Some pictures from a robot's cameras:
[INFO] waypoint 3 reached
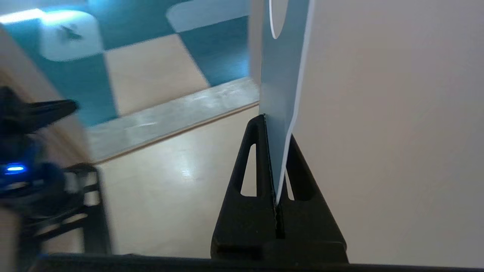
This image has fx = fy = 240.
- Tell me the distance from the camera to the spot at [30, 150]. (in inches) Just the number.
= 14.2
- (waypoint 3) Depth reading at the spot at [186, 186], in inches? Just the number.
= 41.7
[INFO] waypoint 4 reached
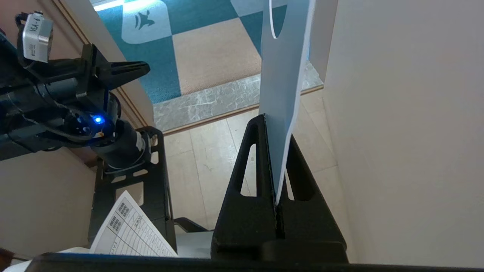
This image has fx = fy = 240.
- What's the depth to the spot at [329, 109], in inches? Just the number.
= 43.5
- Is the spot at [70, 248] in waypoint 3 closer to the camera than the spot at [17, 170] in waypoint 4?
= yes
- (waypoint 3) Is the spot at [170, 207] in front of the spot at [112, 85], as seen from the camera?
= yes
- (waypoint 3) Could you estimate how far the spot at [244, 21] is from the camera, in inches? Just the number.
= 74.4
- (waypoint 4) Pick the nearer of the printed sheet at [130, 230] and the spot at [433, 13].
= printed sheet at [130, 230]
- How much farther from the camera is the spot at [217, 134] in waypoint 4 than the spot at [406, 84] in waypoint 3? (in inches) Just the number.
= 34.8
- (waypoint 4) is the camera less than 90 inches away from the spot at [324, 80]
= yes
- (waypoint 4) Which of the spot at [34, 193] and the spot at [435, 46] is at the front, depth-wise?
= spot at [435, 46]
